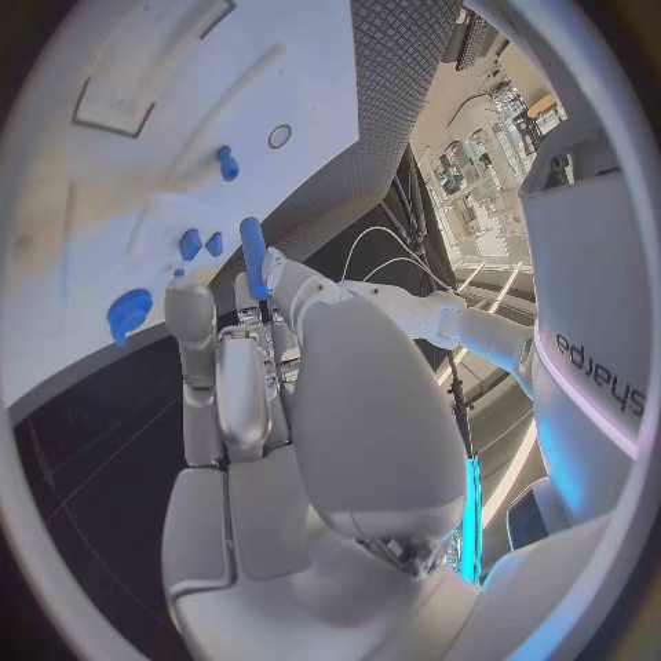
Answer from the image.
<question>Guess how far the spot at column 263, row 171 is from the lens. In m, please.</question>
<answer>Approx. 0.154 meters</answer>
<question>Tell me the distance from the viewpoint to the spot at column 171, row 369. In m, please.</question>
<answer>Approx. 0.662 meters</answer>
<question>What's the z-distance of the spot at column 205, row 214 from the camera? In m, please.</question>
<answer>Approx. 0.148 meters</answer>
<question>How far from the spot at column 355, row 218 is the spot at column 236, row 160? In m, please.</question>
<answer>Approx. 0.509 meters</answer>
<question>Let me know the depth of the spot at column 324, row 222. In m, please.</question>
<answer>Approx. 0.427 meters</answer>
<question>Who is nearer to the camera, the spot at column 355, row 218 or the spot at column 236, row 160?</question>
<answer>The spot at column 236, row 160</answer>
<question>Distance of the spot at column 302, row 234 relative to the spot at column 324, row 222? In m, please.</question>
<answer>Approx. 0.062 meters</answer>
<question>Measure the spot at column 263, row 171 to the spot at column 205, row 214, straight line. In m, please.</question>
<answer>Approx. 0.067 meters</answer>
